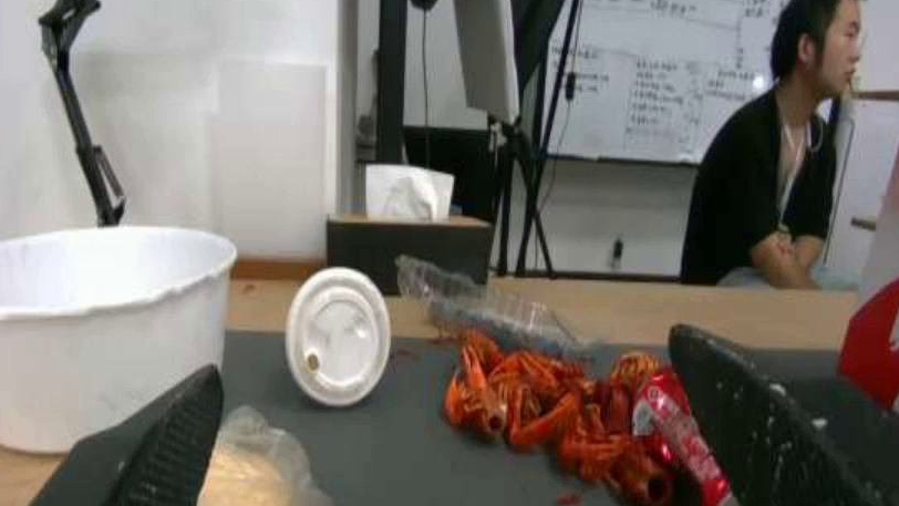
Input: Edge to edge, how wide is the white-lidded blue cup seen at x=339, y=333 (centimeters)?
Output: 9.0 centimeters.
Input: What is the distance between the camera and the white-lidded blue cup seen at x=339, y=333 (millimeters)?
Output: 454 millimeters.
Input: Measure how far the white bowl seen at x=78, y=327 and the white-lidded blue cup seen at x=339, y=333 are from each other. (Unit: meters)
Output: 0.191 meters.
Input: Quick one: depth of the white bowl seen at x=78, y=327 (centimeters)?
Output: 35.6 centimeters.
